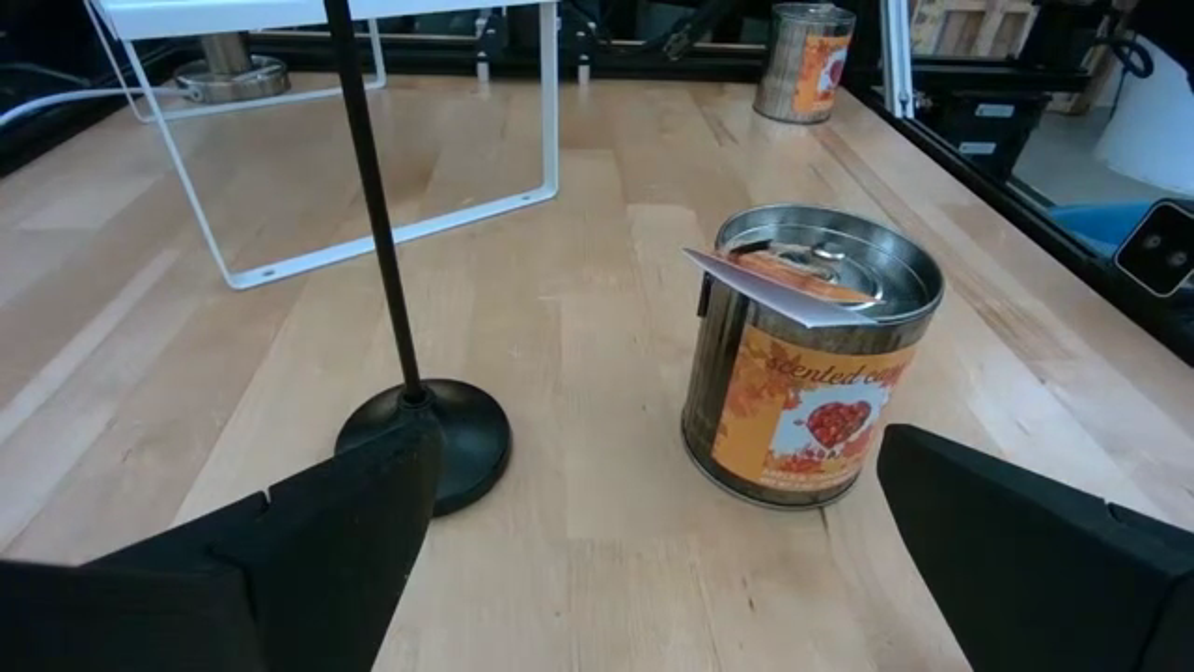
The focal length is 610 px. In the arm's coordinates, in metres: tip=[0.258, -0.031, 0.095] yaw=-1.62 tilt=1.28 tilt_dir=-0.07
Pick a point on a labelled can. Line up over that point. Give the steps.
Labelled can: at (790, 383)
Going straight down, the gripper lands: below the image
Error right in the image ≈ 0.052 m
Error up in the image ≈ 0.071 m
Image right, in the arm's axes = (cos(yaw), sin(yaw)) = (cos(-1.62), sin(-1.62)) = (-0.049, -0.999)
Image up, in the arm's axes = (-sin(yaw), cos(yaw)) = (0.999, -0.049)
Move = error right × image right + error up × image up = 0.052 × (-0.049, -0.999) + 0.071 × (0.999, -0.049) = (0.068, -0.055) m
New position = tip + move = (0.258, -0.031) + (0.068, -0.055) = (0.326, -0.086) m
Distance to move = √(0.068² + (-0.055)²) = 0.087 m
Lined up before the move (within 0.02 m)? 0.087 ≥ 0.02, so no
